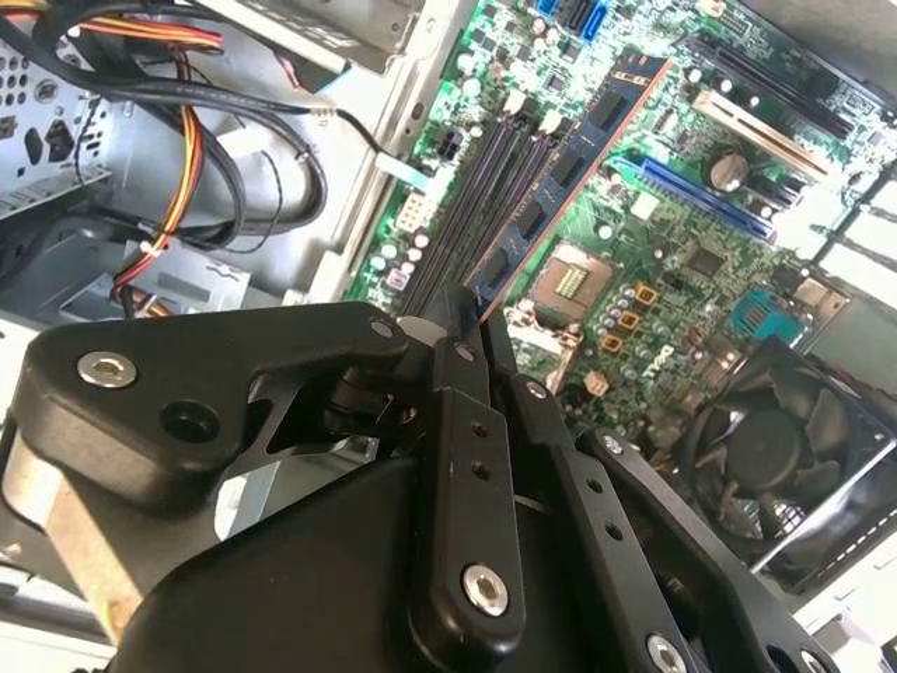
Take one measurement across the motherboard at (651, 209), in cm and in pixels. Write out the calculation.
Real size ~ 23.3 cm
Edges: (434, 105), (800, 282)
Size in pixels = sqrt((800 - 434)**2 + (282 - 105)**2) = 407 px
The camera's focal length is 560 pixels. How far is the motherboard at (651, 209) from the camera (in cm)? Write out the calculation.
Depth = focal length * real size / size in pixels = 560 * 23.3 / 407 = 32.1 cm
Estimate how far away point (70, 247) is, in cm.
26.5
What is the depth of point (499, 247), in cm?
15.9
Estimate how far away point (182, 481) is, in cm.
6.3
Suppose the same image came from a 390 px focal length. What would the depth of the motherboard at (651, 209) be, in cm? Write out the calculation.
Depth = focal length * real size / size in pixels = 390 * 23.3 / 407 = 22.3 cm
